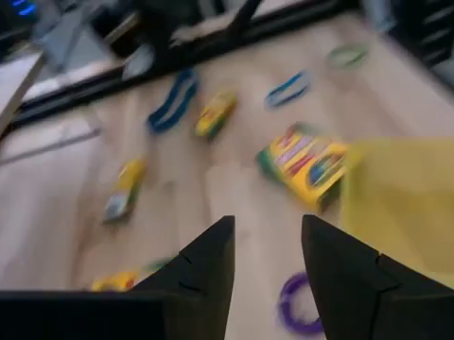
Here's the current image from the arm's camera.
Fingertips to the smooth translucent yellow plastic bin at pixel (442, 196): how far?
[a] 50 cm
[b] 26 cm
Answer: b
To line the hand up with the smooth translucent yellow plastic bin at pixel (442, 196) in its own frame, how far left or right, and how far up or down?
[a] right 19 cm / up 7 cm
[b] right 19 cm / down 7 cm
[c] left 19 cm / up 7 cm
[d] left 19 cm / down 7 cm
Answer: b
